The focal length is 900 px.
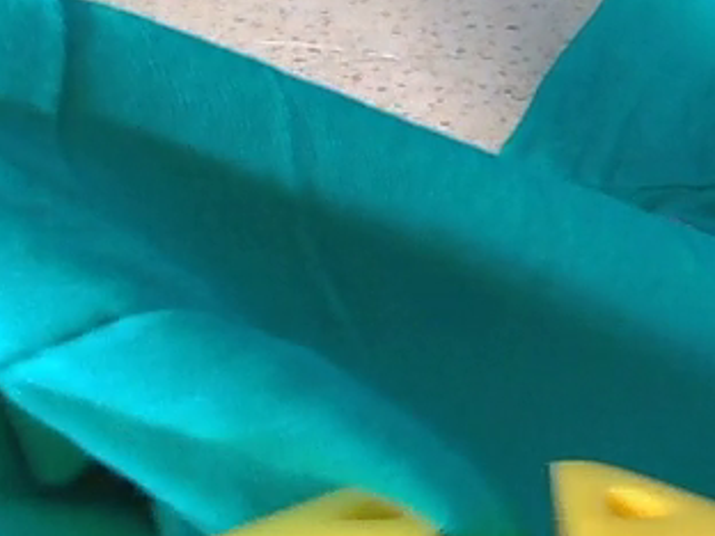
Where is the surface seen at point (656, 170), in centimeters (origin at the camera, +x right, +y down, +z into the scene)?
(12.0, -3.9, 34.7)

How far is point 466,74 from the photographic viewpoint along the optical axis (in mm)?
397

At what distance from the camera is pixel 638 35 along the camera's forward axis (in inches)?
14.49

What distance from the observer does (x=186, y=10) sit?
17.64 inches

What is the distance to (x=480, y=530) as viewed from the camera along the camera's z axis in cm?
7.8

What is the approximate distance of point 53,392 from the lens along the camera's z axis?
7.9 cm

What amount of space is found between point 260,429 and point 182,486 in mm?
11

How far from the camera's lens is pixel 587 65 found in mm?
369

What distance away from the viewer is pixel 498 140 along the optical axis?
37.8 cm

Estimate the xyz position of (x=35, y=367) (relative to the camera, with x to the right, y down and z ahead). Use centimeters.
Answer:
(-2.5, 0.8, 7.7)

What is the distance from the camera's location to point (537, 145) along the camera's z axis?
1.177 feet

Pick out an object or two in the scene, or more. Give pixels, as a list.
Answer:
- t-shirt (438, 278)

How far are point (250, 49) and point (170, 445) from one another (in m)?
0.369
